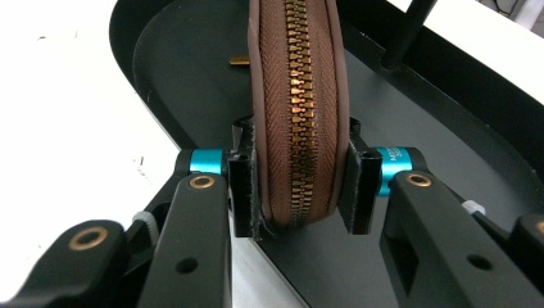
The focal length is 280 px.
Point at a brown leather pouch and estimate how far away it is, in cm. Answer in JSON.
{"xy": [299, 78], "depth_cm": 8.8}
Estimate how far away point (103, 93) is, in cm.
17.3
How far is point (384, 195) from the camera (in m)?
0.088
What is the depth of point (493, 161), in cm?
15.7
